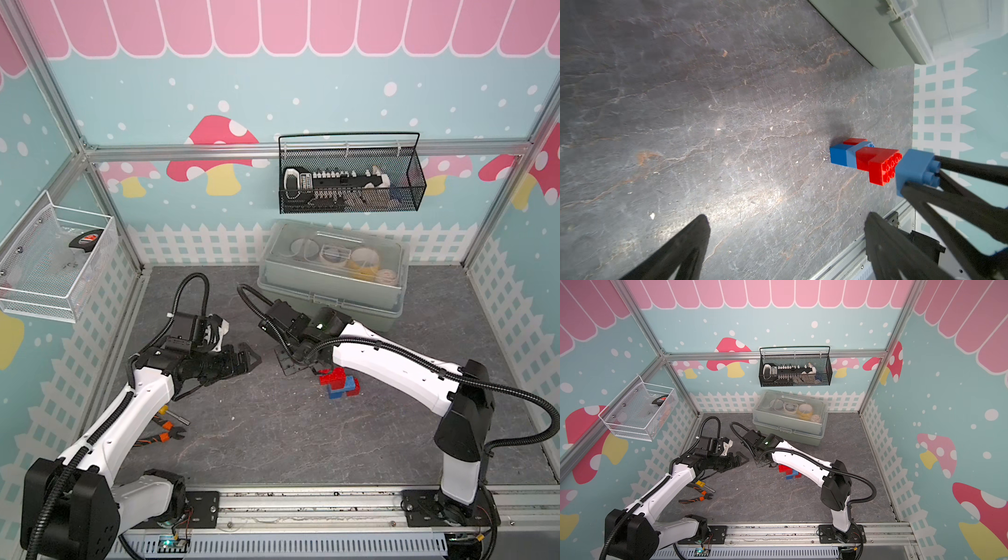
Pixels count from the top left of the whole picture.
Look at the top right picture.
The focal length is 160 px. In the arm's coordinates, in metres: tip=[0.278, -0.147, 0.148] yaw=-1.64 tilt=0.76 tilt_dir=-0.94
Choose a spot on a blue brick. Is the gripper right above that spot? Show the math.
Blue brick: at (915, 170)
Where the gripper would land: (725, 177)
Error right in the image ≈ 0.114 m
Error up in the image ≈ 0.023 m
Image right, in the arm's axes = (cos(yaw), sin(yaw)) = (cos(-1.64), sin(-1.64)) = (-0.069, -0.998)
Image up, in the arm's axes = (-sin(yaw), cos(yaw)) = (0.998, -0.069)
Move = error right · image right + error up · image up = 0.114 · (-0.069, -0.998) + 0.023 · (0.998, -0.069) = (0.015, -0.115) m
New position = tip + move = (0.278, -0.147) + (0.015, -0.115) = (0.293, -0.262) m
Length of the move = √(0.015² + (-0.115)²) = 0.116 m
Lined up (within 0.02 m)? 0.116 ≥ 0.02, so no
